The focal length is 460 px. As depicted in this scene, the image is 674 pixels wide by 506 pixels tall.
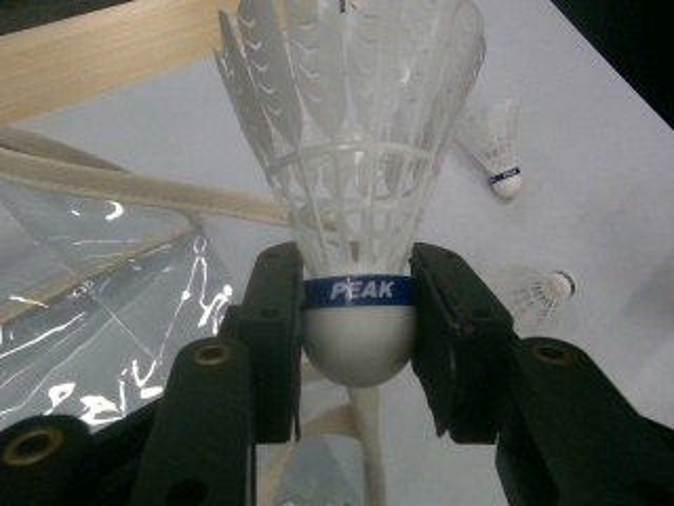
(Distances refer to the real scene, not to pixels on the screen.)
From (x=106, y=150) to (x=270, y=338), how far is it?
0.323 meters

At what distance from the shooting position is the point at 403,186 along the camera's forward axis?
0.081m

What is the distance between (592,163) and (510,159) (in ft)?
0.412

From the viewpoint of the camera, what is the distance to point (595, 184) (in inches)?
18.32

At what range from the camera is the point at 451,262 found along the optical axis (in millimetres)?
98

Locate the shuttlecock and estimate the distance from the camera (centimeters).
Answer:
[354,159], 7.7 centimeters

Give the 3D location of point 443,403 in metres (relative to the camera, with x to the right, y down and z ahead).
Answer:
(0.019, 0.027, 0.082)

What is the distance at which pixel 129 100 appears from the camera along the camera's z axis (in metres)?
0.357

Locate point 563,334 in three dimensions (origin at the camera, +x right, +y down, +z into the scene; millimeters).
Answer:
(189, 68, 392)

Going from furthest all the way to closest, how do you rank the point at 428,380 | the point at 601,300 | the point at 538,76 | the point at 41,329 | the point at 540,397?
the point at 538,76 → the point at 601,300 → the point at 41,329 → the point at 428,380 → the point at 540,397

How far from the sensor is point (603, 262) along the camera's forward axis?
0.432 meters

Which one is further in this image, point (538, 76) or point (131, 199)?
point (538, 76)

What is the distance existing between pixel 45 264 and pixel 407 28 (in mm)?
306

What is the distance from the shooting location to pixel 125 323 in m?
0.297

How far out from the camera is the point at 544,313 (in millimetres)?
394

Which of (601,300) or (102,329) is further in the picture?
(601,300)

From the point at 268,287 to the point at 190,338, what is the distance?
0.788 ft

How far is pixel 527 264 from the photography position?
0.408 m
